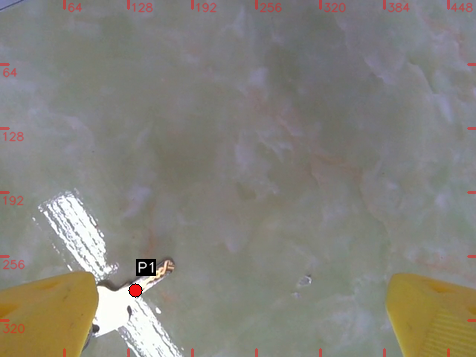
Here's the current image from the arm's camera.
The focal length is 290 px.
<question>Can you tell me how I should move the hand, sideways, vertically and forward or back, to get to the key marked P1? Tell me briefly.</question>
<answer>You'd move 5.4 centimetres left, 4.9 centimetres down and 3.1 centimetres forward.</answer>
